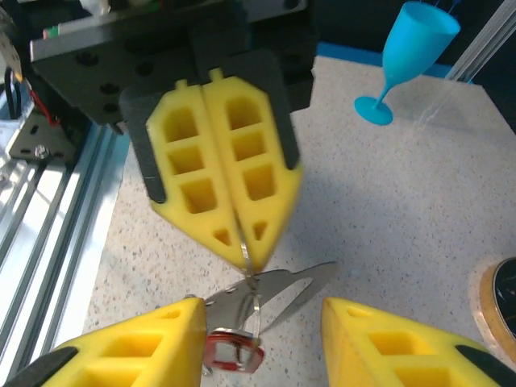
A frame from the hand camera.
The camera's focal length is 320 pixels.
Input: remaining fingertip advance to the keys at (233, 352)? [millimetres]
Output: 7
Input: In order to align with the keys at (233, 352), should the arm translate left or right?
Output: left
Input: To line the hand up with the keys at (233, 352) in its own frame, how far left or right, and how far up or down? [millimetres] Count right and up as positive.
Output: (-11, -27)
